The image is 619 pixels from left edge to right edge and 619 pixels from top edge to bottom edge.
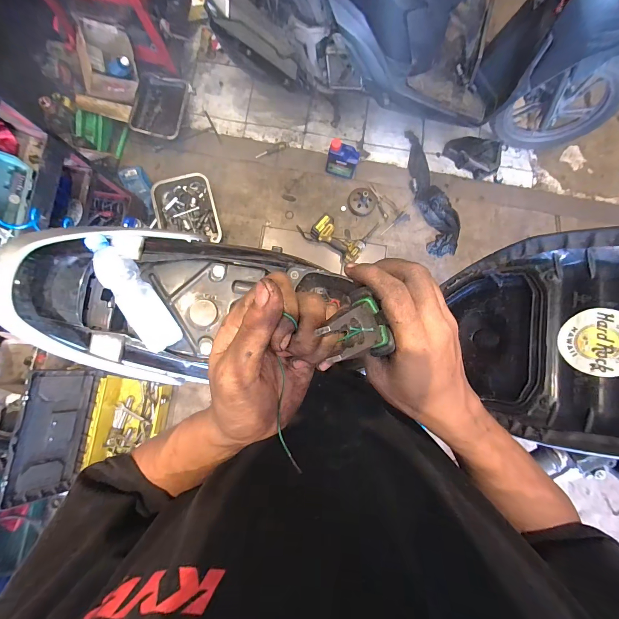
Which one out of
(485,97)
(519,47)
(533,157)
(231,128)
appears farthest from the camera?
(533,157)

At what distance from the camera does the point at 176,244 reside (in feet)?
2.215

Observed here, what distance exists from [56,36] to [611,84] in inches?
101.19

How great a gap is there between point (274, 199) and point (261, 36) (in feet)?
2.057

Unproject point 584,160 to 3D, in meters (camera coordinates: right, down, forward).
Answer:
(1.740, -0.943, 1.911)

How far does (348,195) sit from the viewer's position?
62.07 inches

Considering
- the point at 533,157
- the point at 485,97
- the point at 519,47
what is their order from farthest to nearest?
the point at 533,157, the point at 485,97, the point at 519,47

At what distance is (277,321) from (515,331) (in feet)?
1.632

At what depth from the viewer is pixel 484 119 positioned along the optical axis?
142.6cm

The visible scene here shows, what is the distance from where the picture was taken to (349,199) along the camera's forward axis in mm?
1565

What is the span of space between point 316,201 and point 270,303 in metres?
1.468

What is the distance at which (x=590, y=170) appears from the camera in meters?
1.908

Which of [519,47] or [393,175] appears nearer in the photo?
[519,47]

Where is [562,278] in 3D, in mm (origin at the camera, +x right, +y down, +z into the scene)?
(404, -50, 483)

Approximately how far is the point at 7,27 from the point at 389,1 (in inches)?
58.12

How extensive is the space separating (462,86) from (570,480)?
6.314 feet

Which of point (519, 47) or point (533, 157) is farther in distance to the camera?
point (533, 157)

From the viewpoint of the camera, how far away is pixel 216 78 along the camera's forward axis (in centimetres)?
166.4

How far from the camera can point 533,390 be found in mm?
465

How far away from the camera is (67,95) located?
1.450 meters

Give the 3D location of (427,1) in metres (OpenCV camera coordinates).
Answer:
(0.408, -1.066, 1.042)

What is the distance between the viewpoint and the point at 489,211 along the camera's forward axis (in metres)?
1.687

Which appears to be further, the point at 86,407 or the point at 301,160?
the point at 301,160
